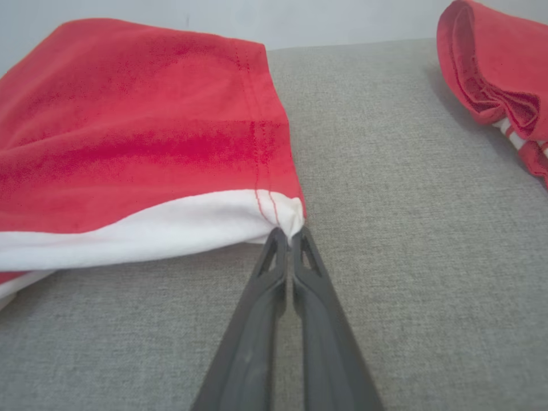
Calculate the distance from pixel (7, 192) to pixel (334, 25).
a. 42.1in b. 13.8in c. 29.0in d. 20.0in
d. 20.0in
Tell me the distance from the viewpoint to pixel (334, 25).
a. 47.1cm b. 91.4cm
a. 47.1cm
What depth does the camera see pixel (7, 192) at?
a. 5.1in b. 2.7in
a. 5.1in
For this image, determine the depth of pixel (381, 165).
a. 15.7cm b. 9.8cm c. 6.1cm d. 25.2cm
a. 15.7cm
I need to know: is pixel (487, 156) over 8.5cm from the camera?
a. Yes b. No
a. Yes
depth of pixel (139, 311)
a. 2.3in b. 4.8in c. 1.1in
b. 4.8in
